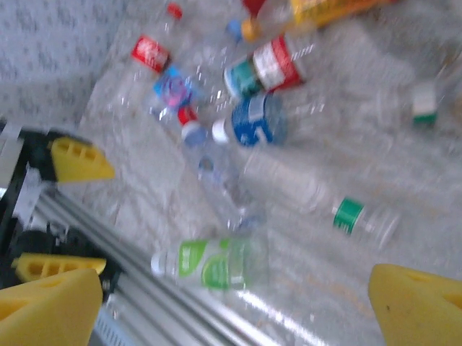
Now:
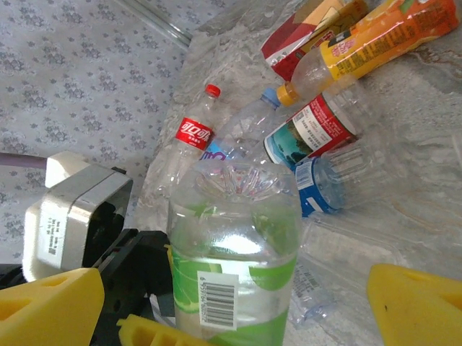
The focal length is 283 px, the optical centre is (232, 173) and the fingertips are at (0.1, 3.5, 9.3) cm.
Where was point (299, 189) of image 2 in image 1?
[250, 119]
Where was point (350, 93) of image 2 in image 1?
[308, 38]
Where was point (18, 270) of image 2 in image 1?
out of view
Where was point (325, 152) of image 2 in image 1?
[278, 89]
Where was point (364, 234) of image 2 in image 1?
[298, 165]
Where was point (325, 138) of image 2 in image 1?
[279, 77]
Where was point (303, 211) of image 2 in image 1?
[250, 139]
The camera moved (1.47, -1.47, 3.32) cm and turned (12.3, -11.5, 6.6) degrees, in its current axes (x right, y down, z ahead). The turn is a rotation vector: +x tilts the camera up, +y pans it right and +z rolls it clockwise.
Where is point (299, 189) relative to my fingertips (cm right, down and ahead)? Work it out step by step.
Same point in image 1: (250, 119)
Lens distortion: small, but the shift is too small to rely on once the turn is undone
Depth: about 29.2 cm
Right of the camera = (x - centre x) * depth / focal length = (299 - 232) * 29.2 / 283 = 6.9 cm
Down from the camera = (y - centre y) * depth / focal length = (189 - 173) * 29.2 / 283 = 1.7 cm
Offset = (right, down, depth) - fingertips = (6.9, 1.7, 29.2) - (0.1, 3.5, 9.3) = (6.8, -1.8, 19.9) cm
Between the fingers? no
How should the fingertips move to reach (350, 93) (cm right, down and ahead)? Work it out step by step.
Same point in image 1: (308, 38)
Lens distortion: small
Corrected for the turn = (308, 38) rotated by (-12.3, 11.5, -6.6) degrees = (351, 89)
Shift in y = 89 - 93 = -4 px, too small to triangulate
Depth: about 28.9 cm
Right of the camera: about 12.2 cm
Down from the camera: about -8.3 cm
Offset = (right, down, depth) - fingertips = (12.2, -8.3, 28.9) - (0.1, 3.5, 9.3) = (12.1, -11.8, 19.6) cm
Between the fingers? no
